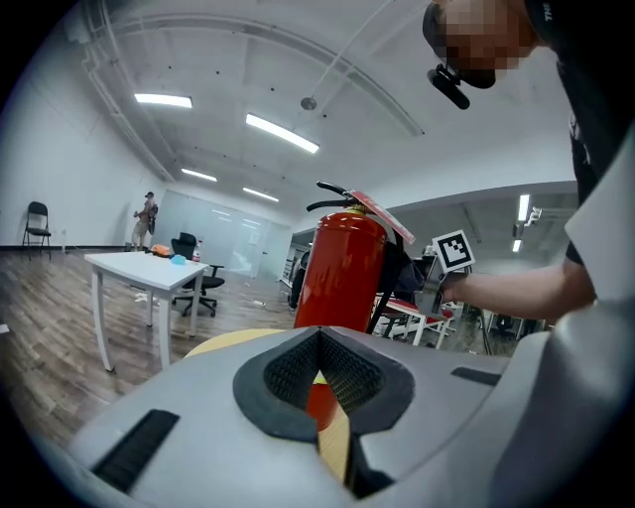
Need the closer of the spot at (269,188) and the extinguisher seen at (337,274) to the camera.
The extinguisher seen at (337,274)

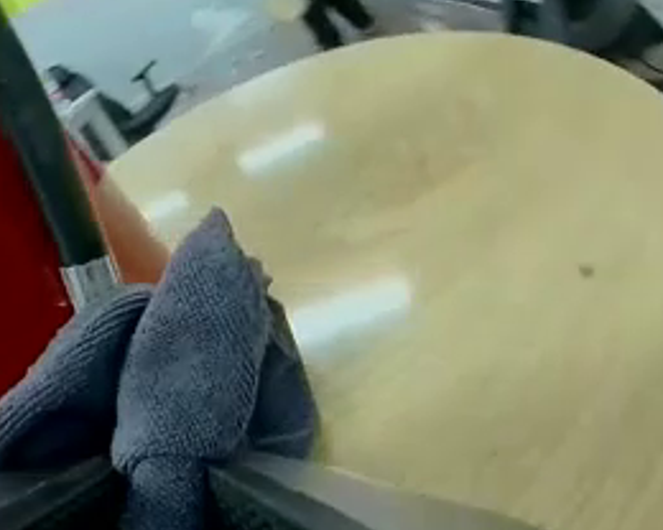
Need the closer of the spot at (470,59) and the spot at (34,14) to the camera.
The spot at (470,59)

